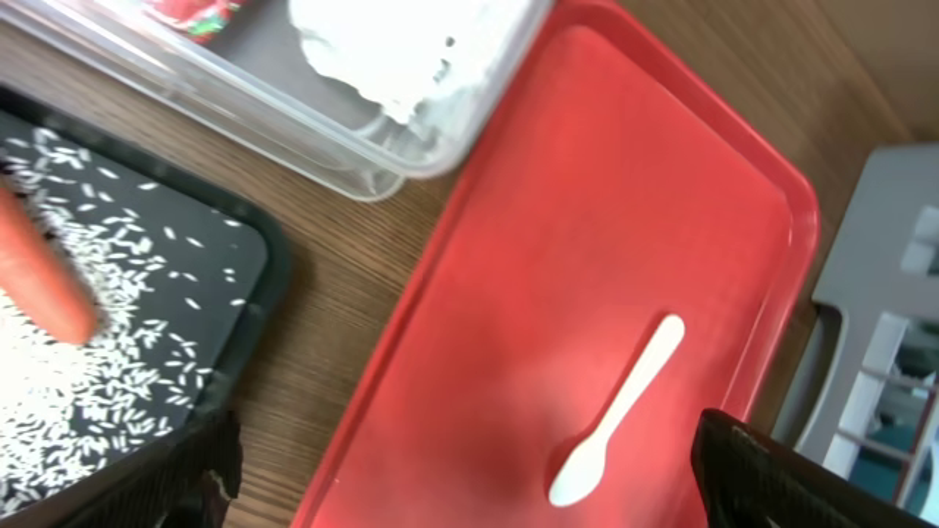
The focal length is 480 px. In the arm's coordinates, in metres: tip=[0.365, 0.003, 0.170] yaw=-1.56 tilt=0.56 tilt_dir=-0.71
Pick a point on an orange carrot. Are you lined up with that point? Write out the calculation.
Orange carrot: pixel (40, 285)
Going straight down, the gripper lands at: (342, 310)
Offset right in the picture ≈ -0.125 m
Offset up in the picture ≈ 0.019 m
Picture right, in the arm's axes = (cos(yaw), sin(yaw)) = (cos(-1.56), sin(-1.56)) = (0.011, -1.000)
Picture up, in the arm's axes = (-sin(yaw), cos(yaw)) = (1.000, 0.011)
Move = offset right * picture right + offset up * picture up = -0.125 * (0.011, -1.000) + 0.019 * (1.000, 0.011) = (0.018, 0.125) m
Goal = tip + move = (0.365, 0.003) + (0.018, 0.125) = (0.383, 0.128) m
Length of the move = sqrt(0.018^2 + 0.125^2) = 0.126 m
Lined up (within 0.02 m)? 0.126 >= 0.02, so no
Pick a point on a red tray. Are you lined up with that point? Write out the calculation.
Red tray: pixel (631, 214)
Going straight down, the gripper lands at: (342, 310)
Offset right in the picture ≈ 0.197 m
Offset up in the picture ≈ 0.059 m
Picture right, in the arm's axes = (cos(yaw), sin(yaw)) = (cos(-1.56), sin(-1.56)) = (0.011, -1.000)
Picture up, in the arm's axes = (-sin(yaw), cos(yaw)) = (1.000, 0.011)
Move = offset right * picture right + offset up * picture up = 0.197 * (0.011, -1.000) + 0.059 * (1.000, 0.011) = (0.061, -0.196) m
Goal = tip + move = (0.365, 0.003) + (0.061, -0.196) = (0.426, -0.193) m
Length of the move = sqrt(0.061^2 + (-0.196)^2) = 0.205 m
Lined up (within 0.02 m)? 0.205 >= 0.02, so no
